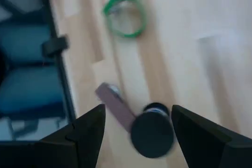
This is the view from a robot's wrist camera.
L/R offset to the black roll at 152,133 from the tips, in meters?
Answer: Right 0.016m.
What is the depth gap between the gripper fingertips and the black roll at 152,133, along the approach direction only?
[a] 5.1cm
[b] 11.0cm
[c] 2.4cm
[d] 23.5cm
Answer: c
